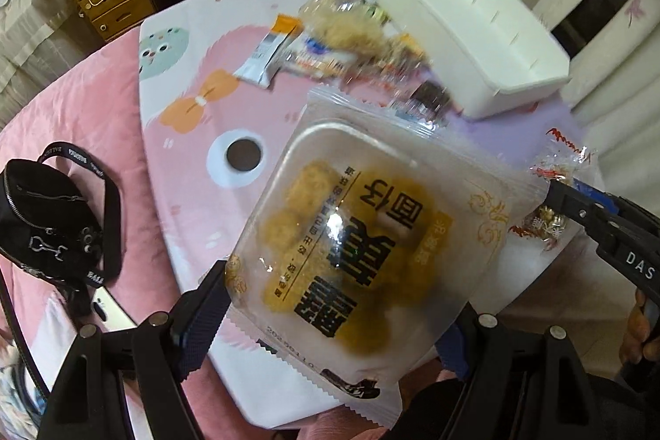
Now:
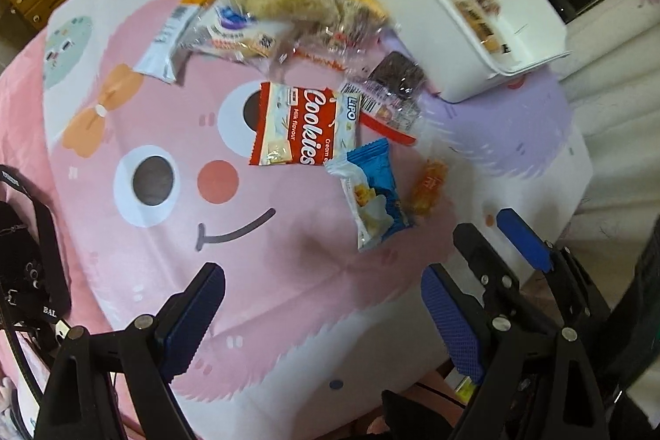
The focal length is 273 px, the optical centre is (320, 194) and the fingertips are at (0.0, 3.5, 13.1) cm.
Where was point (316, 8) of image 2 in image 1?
[373, 46]
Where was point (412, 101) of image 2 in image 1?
[442, 116]
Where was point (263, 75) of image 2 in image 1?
[334, 90]
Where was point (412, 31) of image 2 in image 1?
[442, 65]
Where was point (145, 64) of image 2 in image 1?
[243, 71]
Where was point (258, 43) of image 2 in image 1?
[333, 67]
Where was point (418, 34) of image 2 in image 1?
[446, 67]
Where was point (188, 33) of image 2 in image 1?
[279, 54]
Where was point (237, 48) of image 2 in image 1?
[317, 68]
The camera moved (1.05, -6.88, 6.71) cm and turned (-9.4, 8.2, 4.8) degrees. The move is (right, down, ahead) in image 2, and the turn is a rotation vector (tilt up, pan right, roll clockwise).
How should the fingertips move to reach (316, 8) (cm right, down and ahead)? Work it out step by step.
In image 1: (373, 46)
Lens distortion: significant, but it mostly cancels in the depth
Without the rotation = (373, 46) rotated by (9.4, -8.2, -4.8) degrees = (321, -18)
Parallax in y = -18 - 8 = -26 px
Pixels from centre = -18 - 194 = -212 px
Depth = (focal length * move down - pixels from centre * move ahead) / parallax = (273 * (-6.88) - (-212) * 6.71) / (-26) = (-1878.24 - (-1422.52)) / (-26) = -455.72 / (-26) = 17.5 cm
Right of the camera: about -0.4 cm
Down from the camera: about -14.4 cm
From the fingertips = (right, down, depth) - fingertips = (-0.4, -14.4, 17.5) - (0.0, 3.5, 13.1) = (-0.4, -17.9, 4.4) cm
Between the fingers? no
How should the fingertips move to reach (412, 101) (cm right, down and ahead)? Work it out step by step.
In image 1: (442, 116)
Lens distortion: too large to triangulate
Depth: about 22.5 cm
Right of the camera: about 8.3 cm
Down from the camera: about -8.4 cm
From the fingertips = (right, down, depth) - fingertips = (8.3, -8.4, 22.5) - (0.0, 3.5, 13.1) = (8.3, -11.9, 9.4) cm
Between the fingers? no
